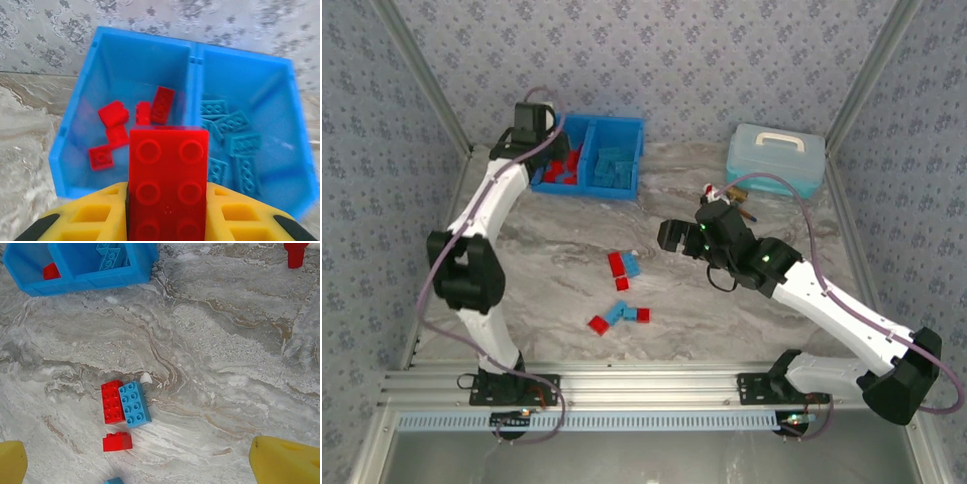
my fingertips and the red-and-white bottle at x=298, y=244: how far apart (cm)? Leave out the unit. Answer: 31.8
